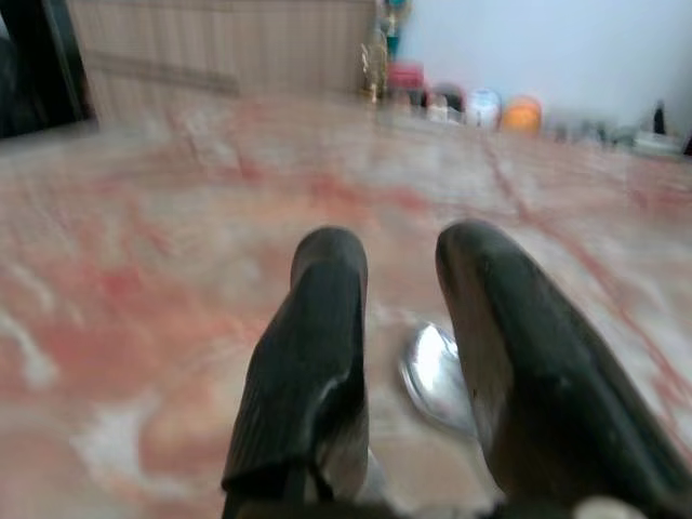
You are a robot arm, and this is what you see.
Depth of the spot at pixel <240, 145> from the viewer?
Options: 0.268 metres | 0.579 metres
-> 0.579 metres
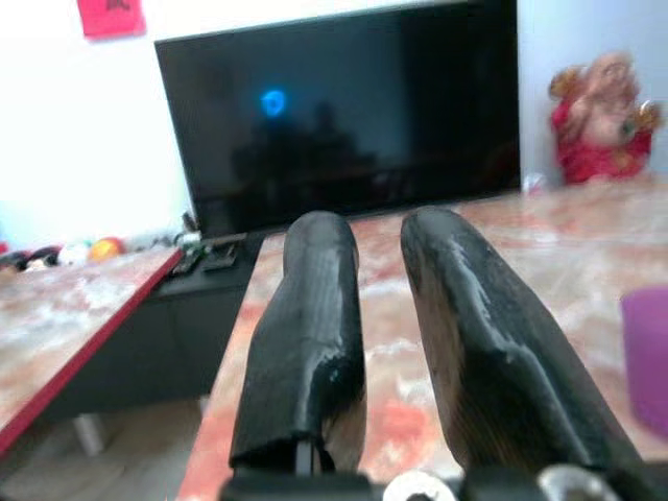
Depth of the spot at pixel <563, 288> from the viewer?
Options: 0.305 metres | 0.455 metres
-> 0.455 metres
